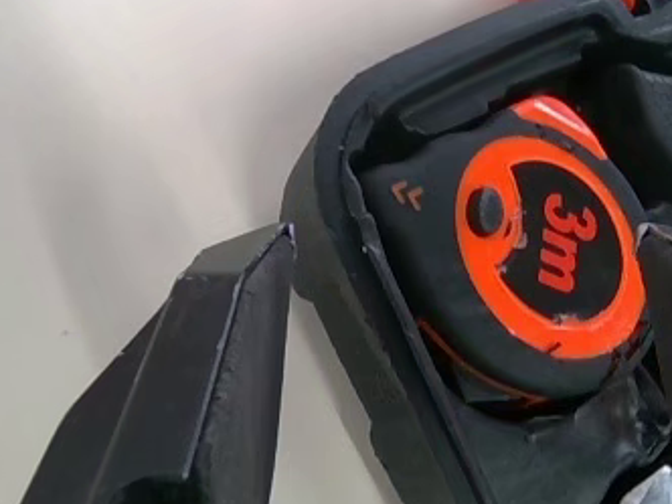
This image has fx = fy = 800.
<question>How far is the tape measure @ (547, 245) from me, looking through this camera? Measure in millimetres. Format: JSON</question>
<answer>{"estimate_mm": 151}</answer>
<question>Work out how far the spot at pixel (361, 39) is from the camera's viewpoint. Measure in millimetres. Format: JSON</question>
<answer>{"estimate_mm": 183}</answer>
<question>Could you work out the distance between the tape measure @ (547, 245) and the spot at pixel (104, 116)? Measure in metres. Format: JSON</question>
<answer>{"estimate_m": 0.088}</answer>
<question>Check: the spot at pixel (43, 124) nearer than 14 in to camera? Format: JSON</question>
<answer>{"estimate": true}</answer>
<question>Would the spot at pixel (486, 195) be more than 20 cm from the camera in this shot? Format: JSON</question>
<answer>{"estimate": false}</answer>
